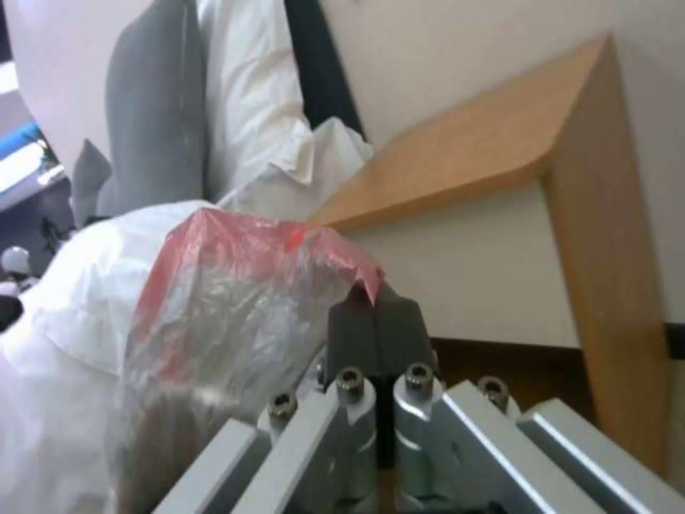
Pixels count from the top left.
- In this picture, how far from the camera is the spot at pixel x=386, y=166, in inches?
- Somewhere near 23.2 inches.
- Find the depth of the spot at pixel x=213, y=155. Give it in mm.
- 748 millimetres from the camera.
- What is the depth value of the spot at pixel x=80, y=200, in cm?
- About 124.2 centimetres.
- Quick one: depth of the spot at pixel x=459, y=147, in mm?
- Roughly 445 millimetres.
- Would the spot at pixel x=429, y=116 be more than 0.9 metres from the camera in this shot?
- no
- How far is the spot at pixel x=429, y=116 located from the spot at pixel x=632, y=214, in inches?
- Just about 14.9 inches.
